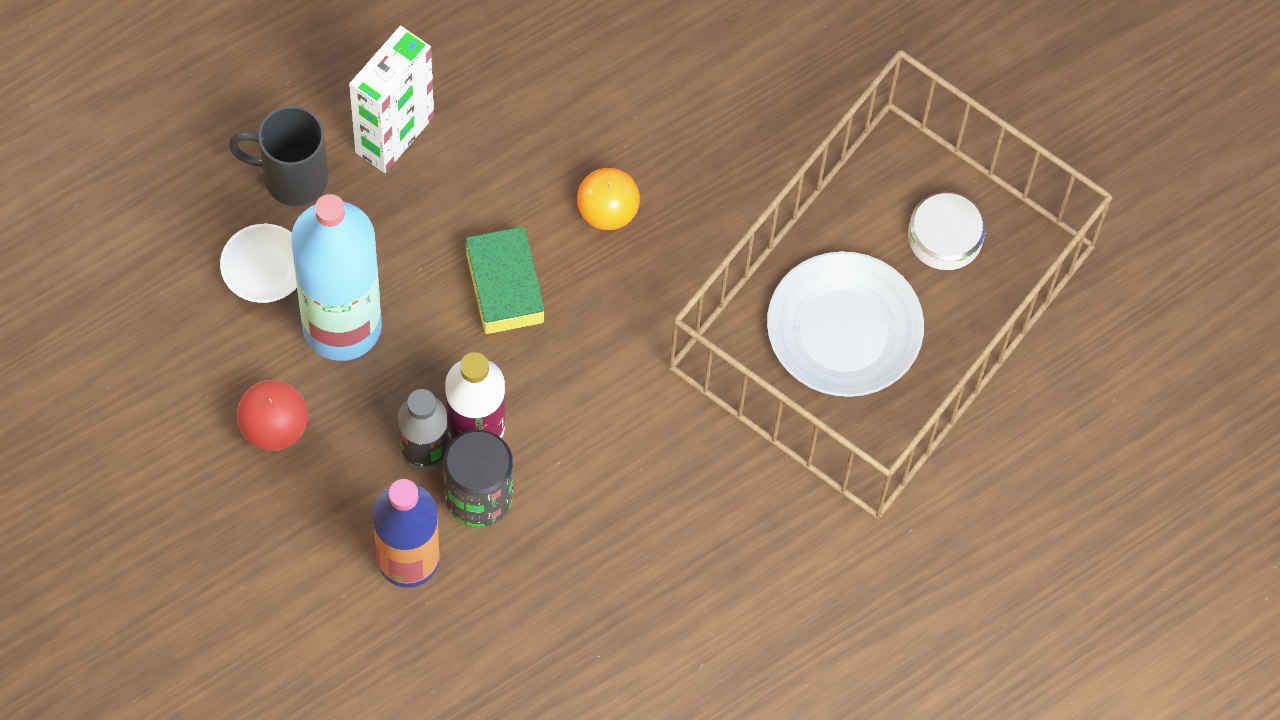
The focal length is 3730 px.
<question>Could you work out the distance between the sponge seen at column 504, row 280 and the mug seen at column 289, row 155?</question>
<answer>1.0 feet.</answer>
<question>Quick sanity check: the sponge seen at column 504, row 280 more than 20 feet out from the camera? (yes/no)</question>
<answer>No.</answer>
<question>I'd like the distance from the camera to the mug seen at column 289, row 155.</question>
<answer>13.8 feet.</answer>
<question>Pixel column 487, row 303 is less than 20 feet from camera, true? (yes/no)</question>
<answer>Yes.</answer>
